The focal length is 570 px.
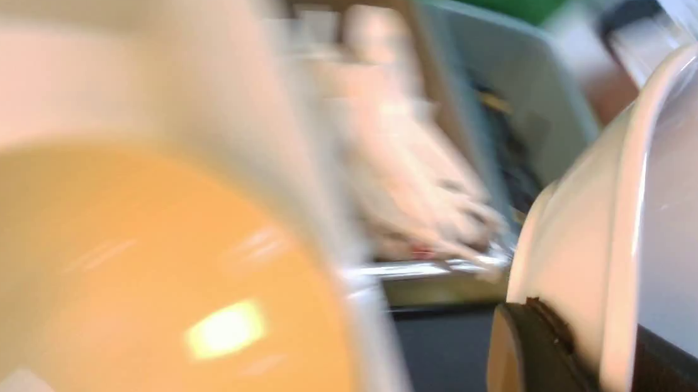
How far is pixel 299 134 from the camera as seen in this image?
1.188 feet

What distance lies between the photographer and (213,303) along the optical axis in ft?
1.06

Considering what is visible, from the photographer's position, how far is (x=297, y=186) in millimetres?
357

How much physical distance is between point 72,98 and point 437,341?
1.207ft

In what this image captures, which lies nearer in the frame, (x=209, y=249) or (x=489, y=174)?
(x=209, y=249)

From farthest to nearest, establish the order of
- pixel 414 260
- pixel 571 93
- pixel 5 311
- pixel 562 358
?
pixel 571 93 > pixel 414 260 > pixel 5 311 > pixel 562 358

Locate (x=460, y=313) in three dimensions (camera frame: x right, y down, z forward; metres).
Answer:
(0.108, 0.114, 0.553)

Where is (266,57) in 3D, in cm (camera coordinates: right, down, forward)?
(-5.5, -9.2, 37.8)

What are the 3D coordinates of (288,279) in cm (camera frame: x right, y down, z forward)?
(-3.4, 4.8, 32.0)

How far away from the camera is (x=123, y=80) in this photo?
45.3 centimetres

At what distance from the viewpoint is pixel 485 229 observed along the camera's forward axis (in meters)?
0.48

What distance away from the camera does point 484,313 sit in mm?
573

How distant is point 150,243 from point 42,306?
62 millimetres

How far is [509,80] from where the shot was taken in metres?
0.77

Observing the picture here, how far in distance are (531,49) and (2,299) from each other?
65.2cm

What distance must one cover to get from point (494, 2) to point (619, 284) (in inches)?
25.54

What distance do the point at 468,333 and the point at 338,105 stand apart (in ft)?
0.85

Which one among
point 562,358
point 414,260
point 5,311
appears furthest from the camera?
point 414,260

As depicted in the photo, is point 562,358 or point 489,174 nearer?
point 562,358

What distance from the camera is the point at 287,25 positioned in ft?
1.67

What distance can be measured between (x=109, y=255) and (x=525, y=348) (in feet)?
0.87

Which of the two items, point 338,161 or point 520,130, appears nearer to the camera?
point 338,161

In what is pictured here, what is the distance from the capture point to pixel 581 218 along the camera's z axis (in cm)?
11.3
